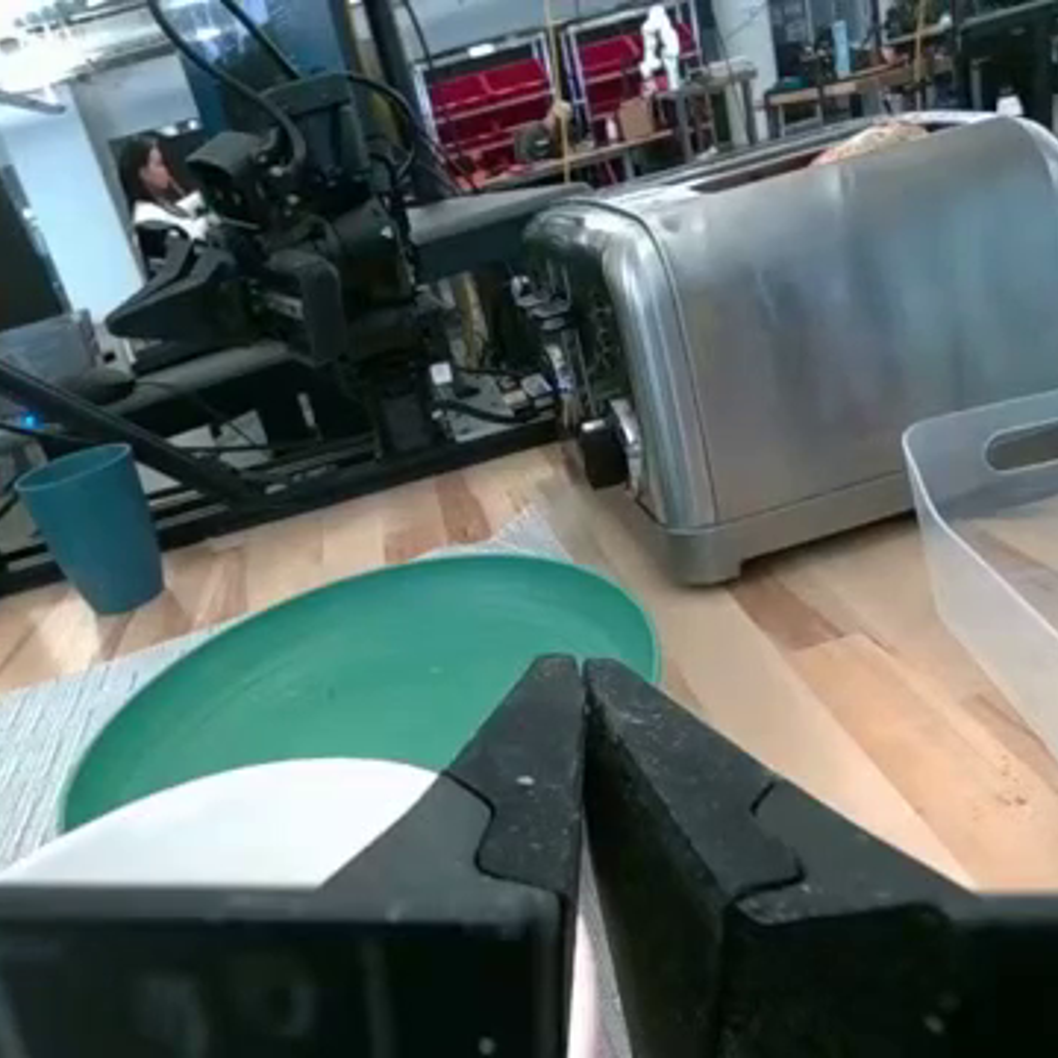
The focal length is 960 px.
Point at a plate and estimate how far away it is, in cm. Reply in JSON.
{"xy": [371, 671], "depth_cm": 48.7}
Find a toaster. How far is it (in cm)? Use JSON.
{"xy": [783, 304], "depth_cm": 45.3}
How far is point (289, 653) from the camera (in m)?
0.526
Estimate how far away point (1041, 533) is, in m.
0.463
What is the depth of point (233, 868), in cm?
27.3
